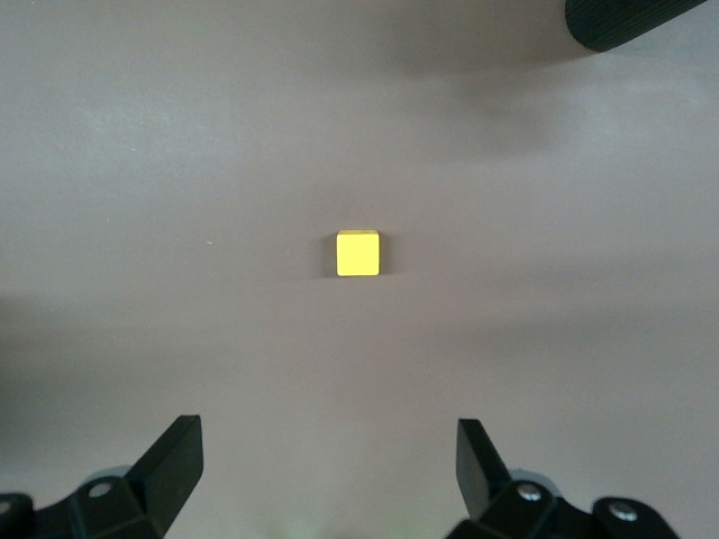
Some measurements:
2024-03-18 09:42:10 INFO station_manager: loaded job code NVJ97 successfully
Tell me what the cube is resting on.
The yellow cube is on a plain grey surface.
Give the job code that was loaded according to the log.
The job code that was loaded is NVJ97.
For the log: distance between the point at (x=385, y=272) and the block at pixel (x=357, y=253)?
Taking depth into account, the point at (x=385, y=272) and the block at pixel (x=357, y=253) are 2.7 inches apart.
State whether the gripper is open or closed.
It is open.
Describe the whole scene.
A small yellow block sits near the middle of a plain grey surface, with soft shadows on both sides of it. Two black gripper fingers reach in from the bottom corners. Part of a dark, ridged, rounded object shows at the top right.
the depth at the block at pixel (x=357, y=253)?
Measured from the camera, the block at pixel (x=357, y=253) is 20.3 inches away.
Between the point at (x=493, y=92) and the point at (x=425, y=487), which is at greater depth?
Ranking the point at (x=493, y=92) and the point at (x=425, y=487) by depth, the farther comes out as the point at (x=425, y=487).
